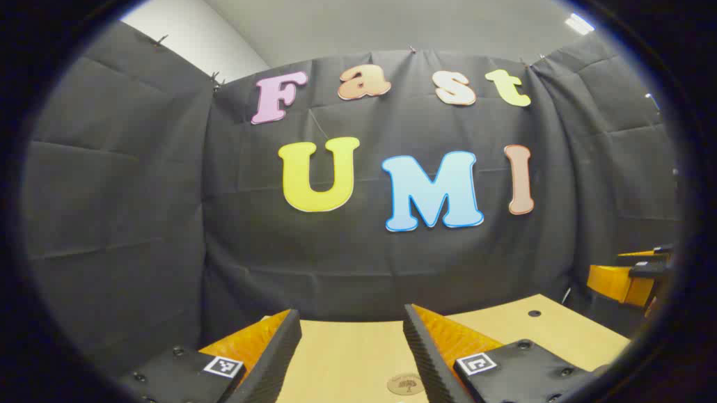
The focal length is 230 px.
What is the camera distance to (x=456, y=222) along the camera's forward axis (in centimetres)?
74.7

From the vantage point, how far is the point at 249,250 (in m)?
0.767

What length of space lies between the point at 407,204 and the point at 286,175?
0.463 m

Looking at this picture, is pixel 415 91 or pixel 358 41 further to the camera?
pixel 358 41

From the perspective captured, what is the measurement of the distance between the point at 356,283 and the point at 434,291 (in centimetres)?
29.8

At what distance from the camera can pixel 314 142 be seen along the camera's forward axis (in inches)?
32.19

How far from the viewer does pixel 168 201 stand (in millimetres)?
615

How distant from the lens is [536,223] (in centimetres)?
69.1

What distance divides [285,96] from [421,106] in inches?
24.82

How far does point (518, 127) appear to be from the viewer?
76.1 cm

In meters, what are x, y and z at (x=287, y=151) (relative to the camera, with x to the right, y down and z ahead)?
(-0.272, -0.220, 0.794)

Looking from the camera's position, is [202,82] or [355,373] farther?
[202,82]

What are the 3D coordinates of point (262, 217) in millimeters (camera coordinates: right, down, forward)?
(-362, 68, 777)

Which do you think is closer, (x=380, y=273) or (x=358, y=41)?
(x=380, y=273)

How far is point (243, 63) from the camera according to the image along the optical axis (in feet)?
4.808

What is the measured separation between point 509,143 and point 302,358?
1.158 meters

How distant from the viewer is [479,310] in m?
0.663
